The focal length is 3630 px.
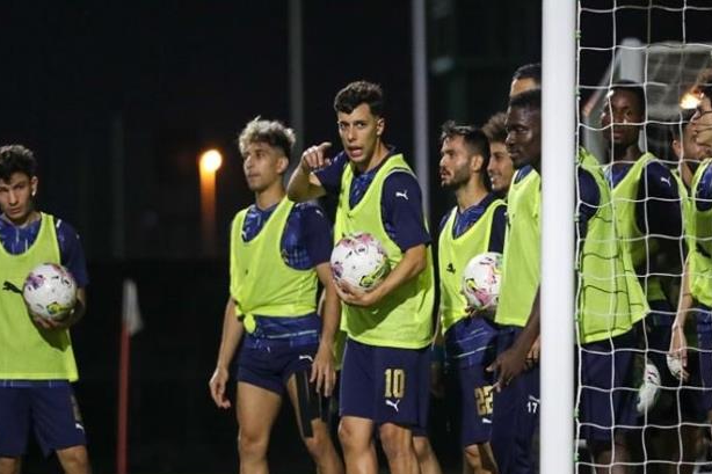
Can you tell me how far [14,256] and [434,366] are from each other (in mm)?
2166

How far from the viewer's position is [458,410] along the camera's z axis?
31001 millimetres

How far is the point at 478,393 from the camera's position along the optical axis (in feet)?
53.1

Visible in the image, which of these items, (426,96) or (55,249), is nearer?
(55,249)

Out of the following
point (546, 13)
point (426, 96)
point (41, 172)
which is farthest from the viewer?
point (41, 172)

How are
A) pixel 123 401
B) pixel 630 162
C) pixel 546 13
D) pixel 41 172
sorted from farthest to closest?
pixel 41 172, pixel 123 401, pixel 630 162, pixel 546 13

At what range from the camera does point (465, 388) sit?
644 inches

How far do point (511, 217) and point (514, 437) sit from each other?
0.92 m

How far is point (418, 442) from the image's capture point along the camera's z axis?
17.0m

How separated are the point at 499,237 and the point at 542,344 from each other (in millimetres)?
4197

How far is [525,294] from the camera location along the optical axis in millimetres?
14424

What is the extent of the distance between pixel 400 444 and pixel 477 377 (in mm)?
1162

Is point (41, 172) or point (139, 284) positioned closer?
point (139, 284)

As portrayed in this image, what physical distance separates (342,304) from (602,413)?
2.39 meters

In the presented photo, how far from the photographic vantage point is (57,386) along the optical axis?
16.7 metres

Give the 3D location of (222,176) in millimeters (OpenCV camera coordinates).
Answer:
(-2377, -1070, 64493)

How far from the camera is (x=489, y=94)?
6048 cm

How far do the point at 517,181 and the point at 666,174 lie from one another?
0.60 metres

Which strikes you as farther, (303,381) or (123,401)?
(123,401)

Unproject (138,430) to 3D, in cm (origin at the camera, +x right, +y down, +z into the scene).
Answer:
(-184, 164, 3080)

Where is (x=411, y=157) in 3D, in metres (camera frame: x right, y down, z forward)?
(0.79, -1.15, 52.44)

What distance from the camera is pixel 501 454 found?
14.3 metres

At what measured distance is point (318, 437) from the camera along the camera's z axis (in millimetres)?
16592
